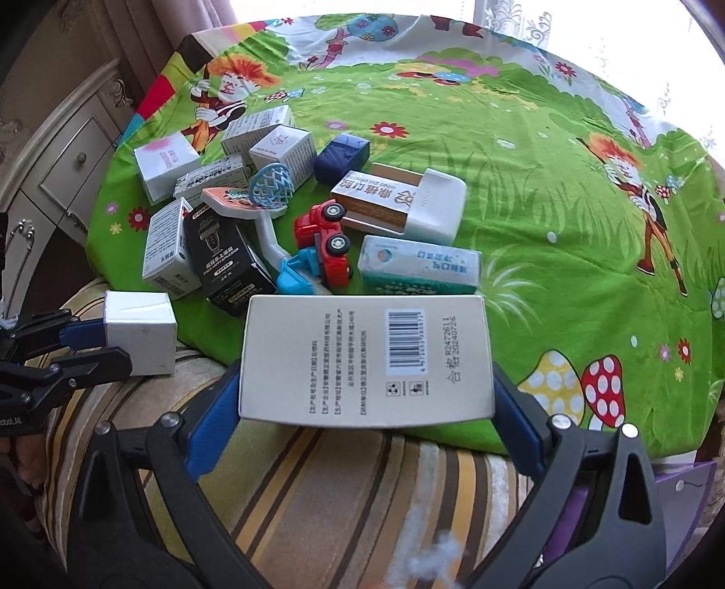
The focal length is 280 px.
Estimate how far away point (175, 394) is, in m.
0.124
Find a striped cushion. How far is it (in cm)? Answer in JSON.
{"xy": [316, 489], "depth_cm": 9.6}
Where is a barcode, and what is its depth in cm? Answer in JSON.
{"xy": [406, 343], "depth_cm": 9.6}
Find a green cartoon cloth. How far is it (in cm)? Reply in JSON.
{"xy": [520, 158], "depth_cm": 23.5}
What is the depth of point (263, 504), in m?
0.084
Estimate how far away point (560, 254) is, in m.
0.185
